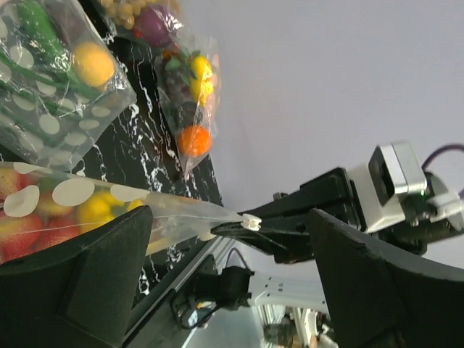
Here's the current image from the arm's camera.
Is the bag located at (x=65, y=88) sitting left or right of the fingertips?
Left.

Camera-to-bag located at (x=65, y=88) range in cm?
42.3 cm.

